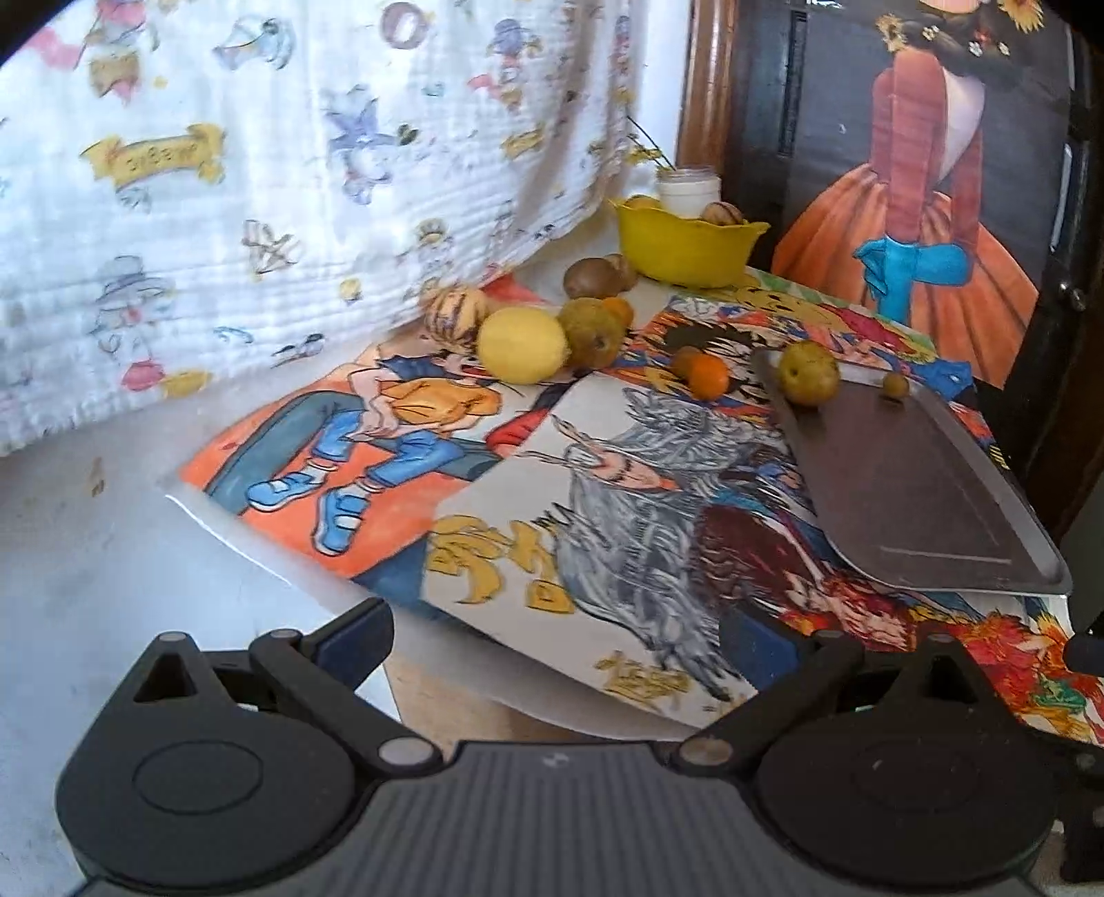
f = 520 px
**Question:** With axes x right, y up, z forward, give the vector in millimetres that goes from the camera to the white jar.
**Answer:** (158, 347, 532)

